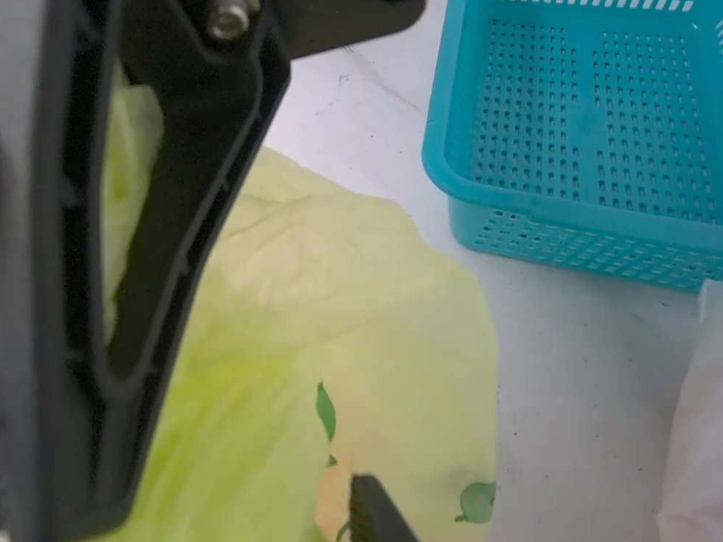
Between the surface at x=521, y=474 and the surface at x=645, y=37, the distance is 411 millimeters.
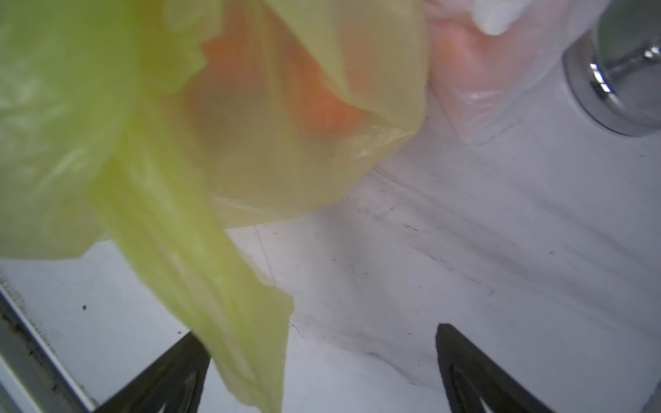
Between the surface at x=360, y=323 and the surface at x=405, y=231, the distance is 85 millimeters.
